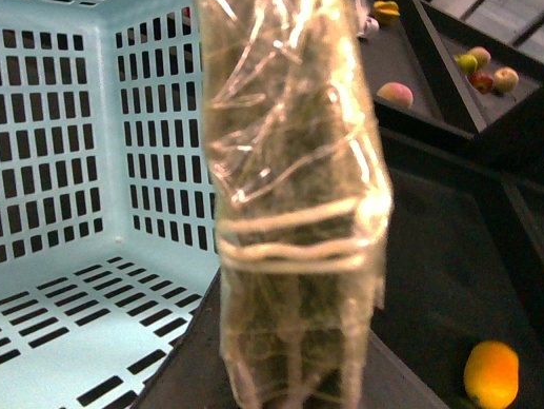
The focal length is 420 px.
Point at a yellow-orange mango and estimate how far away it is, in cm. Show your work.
Pixel: (492, 373)
Endpoints: (463, 374), (519, 374)
Size in pixels = 519 - 463 = 56 px
Physical size ~ 7.6 cm
Depth = focal length * physical size / size in pixels = 420 * 7.6 / 56 = 57.0 cm
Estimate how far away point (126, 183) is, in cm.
35.3
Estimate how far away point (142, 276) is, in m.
0.31
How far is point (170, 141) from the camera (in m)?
0.31
